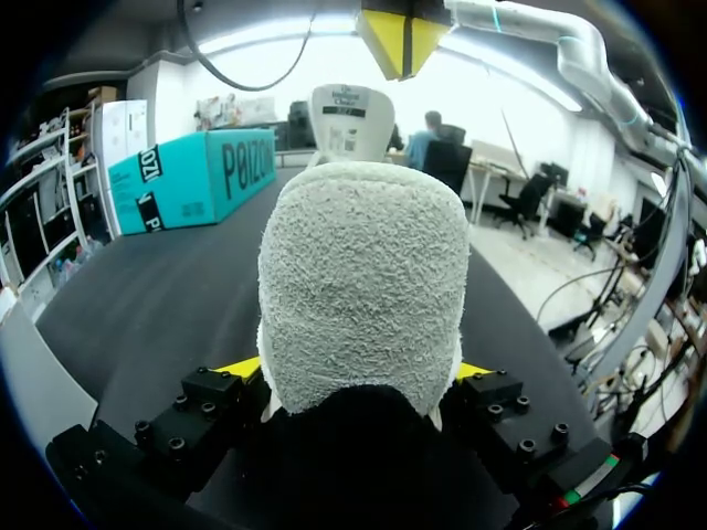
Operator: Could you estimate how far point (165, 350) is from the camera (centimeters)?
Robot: 12.6 centimeters
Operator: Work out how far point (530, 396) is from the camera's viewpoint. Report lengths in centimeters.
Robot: 10.9 centimeters
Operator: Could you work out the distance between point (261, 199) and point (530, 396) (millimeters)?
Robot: 535 millimeters
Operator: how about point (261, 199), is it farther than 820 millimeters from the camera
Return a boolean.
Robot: False
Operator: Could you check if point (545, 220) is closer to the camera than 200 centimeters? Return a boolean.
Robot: False
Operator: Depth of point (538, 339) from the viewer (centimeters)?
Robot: 15.4 centimeters
